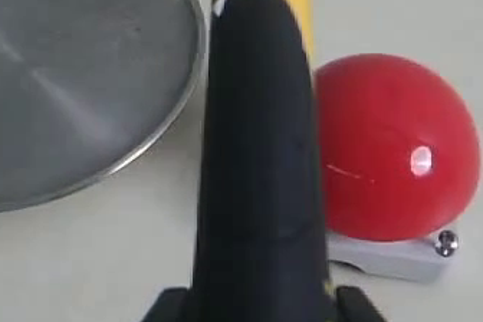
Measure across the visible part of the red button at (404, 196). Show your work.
Physical span ≈ 9.7 cm
Edge pixels: (393, 55), (411, 280)
Apparent span = sqrt((411 - 393)^2 + (280 - 55)^2) = 226 px
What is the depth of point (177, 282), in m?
0.315
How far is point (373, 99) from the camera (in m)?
0.279
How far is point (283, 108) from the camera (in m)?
0.103
